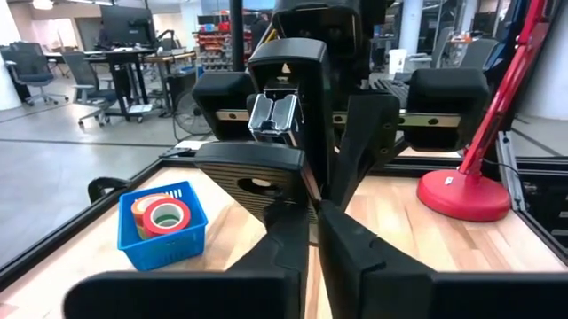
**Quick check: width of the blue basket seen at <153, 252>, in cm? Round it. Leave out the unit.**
12

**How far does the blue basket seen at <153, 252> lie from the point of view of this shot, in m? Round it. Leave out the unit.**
0.38

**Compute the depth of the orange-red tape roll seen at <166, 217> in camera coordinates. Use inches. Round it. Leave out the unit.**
17

